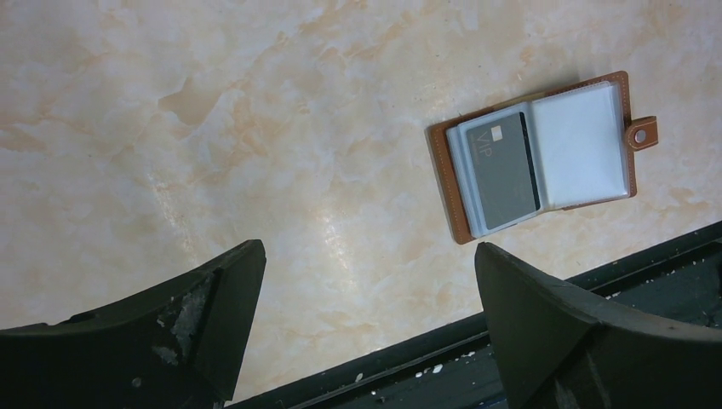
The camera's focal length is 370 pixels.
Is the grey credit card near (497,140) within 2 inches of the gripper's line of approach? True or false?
false

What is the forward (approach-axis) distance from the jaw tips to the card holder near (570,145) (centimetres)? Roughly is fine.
The card holder near (570,145): 14 centimetres.

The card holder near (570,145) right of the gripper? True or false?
true

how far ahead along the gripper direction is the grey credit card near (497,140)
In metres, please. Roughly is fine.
Something like 0.15 metres.

